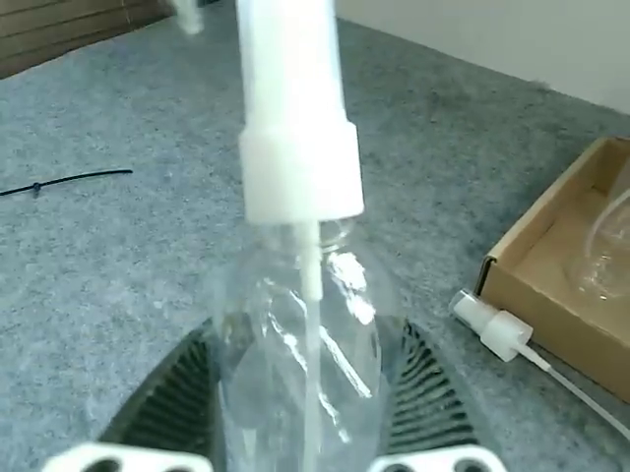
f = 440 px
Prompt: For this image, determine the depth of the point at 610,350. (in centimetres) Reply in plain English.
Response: The depth is 20.6 cm.

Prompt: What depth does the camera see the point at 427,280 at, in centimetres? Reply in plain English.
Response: Roughly 27.8 cm from the viewpoint.

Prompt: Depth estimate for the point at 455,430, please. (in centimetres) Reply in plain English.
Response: About 8.2 cm.

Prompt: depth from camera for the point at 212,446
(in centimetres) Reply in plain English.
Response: I'd say 8.6 cm.

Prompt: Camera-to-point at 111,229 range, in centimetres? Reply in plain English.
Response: Close to 32.4 cm.

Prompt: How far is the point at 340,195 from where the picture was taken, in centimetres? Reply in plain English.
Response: About 10.8 cm from the camera.

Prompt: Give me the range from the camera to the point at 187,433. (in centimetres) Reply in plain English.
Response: The camera is 8.6 cm from the point at 187,433.

